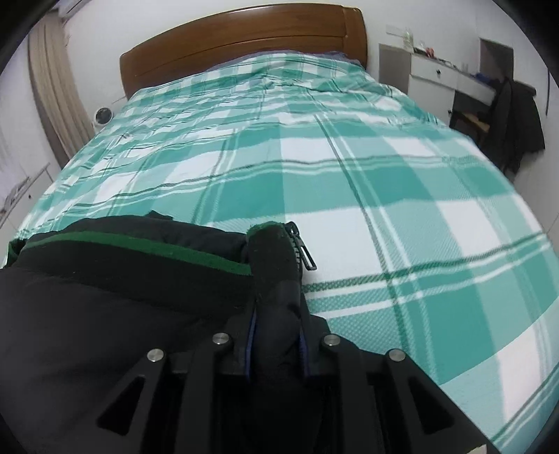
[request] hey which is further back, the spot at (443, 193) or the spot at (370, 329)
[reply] For the spot at (443, 193) versus the spot at (370, 329), the deeper object is the spot at (443, 193).
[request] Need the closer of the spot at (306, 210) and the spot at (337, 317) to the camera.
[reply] Depth-wise, of the spot at (306, 210) and the spot at (337, 317), the nearer is the spot at (337, 317).
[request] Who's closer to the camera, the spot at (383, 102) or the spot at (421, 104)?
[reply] Weighing the spot at (383, 102) against the spot at (421, 104) for camera distance, the nearer is the spot at (383, 102).
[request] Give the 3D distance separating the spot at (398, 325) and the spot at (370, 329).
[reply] Measured point to point, the spot at (398, 325) and the spot at (370, 329) are 2.3 centimetres apart.
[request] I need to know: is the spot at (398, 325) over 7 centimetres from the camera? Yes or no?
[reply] yes
